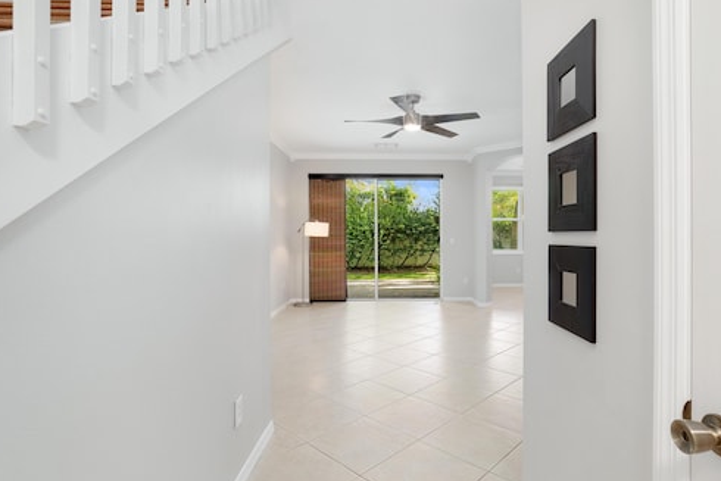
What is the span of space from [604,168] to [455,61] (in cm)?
249

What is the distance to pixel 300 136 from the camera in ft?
18.2

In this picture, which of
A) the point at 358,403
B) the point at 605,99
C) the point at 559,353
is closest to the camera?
the point at 605,99

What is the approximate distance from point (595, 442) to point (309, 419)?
6.60ft

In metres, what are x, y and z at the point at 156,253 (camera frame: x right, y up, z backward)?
(-0.63, -0.04, -1.24)

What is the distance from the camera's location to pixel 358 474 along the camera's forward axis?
1.94 m

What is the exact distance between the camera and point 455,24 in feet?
7.90

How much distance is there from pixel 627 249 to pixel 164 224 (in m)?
1.34

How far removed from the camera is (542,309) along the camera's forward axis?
1188 mm

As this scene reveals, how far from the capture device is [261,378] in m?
2.19

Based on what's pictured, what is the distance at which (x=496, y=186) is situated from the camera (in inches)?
313

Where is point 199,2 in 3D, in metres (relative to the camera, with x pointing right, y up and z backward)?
(-0.54, 0.82, -1.33)

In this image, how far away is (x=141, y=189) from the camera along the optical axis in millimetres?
1174

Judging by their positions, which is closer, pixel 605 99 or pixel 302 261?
pixel 605 99

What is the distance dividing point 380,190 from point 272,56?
4047mm

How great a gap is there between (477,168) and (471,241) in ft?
4.43

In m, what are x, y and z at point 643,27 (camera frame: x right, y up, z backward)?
(0.58, 0.44, -0.68)

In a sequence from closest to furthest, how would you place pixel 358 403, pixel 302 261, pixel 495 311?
pixel 358 403
pixel 495 311
pixel 302 261

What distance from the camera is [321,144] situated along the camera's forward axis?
6014 mm

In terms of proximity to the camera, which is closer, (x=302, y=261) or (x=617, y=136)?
(x=617, y=136)

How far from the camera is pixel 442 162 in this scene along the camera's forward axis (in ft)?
21.8

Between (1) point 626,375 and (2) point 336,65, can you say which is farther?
(2) point 336,65

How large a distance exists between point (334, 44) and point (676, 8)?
8.45 ft
